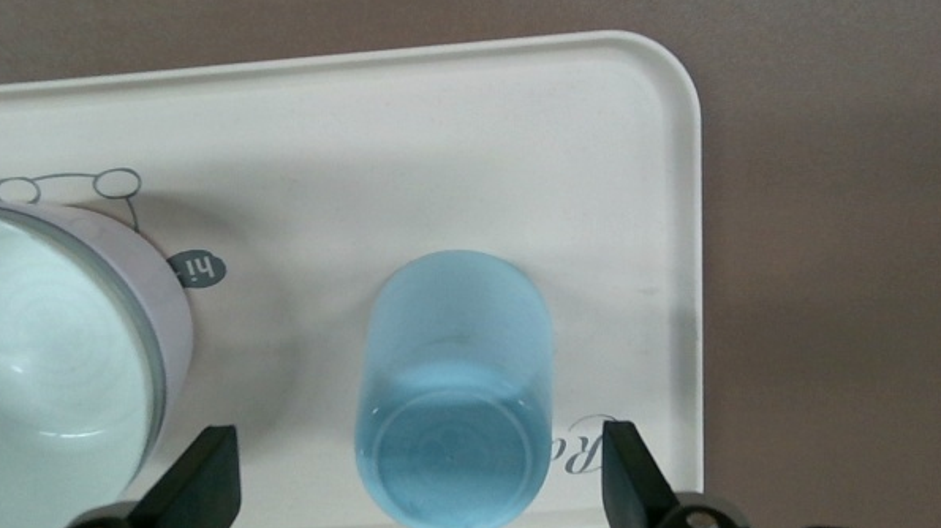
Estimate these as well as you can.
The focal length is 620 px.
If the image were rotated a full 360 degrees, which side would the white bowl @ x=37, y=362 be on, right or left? left
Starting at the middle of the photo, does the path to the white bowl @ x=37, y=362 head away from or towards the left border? towards
